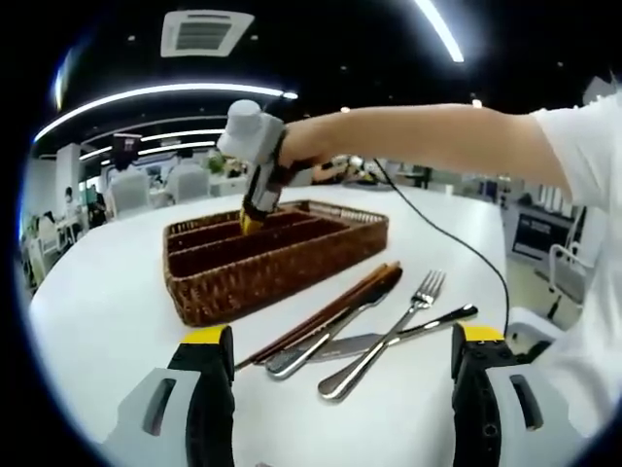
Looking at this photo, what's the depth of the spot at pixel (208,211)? About 62.4 cm
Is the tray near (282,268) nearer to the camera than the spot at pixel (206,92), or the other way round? The tray near (282,268)
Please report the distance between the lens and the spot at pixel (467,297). About 20.4 cm
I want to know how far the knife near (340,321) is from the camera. About 17.7 cm
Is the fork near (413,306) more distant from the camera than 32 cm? Nope
